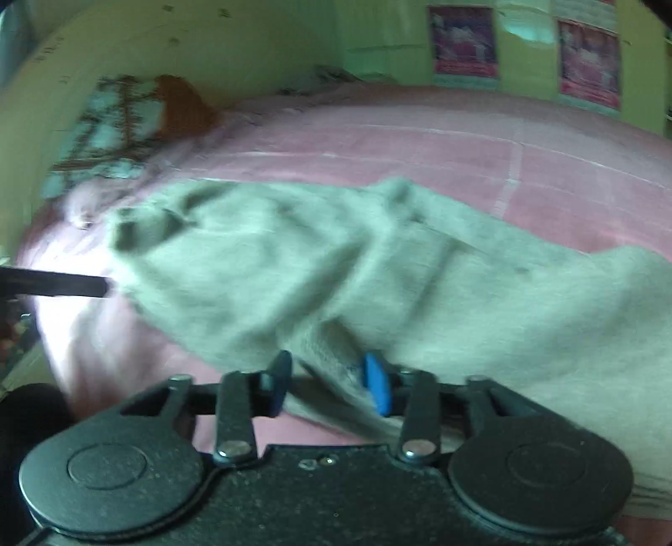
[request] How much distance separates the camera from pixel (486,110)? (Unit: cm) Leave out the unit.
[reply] 66.8
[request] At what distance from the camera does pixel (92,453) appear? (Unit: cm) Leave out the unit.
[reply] 4.4
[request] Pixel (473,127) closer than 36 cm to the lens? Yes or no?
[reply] No.
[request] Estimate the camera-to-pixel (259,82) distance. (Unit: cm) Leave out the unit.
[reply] 124.1
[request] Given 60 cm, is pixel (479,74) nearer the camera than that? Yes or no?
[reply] No.
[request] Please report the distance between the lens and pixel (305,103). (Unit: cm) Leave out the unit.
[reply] 98.6
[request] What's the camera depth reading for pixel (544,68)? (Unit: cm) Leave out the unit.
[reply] 111.9
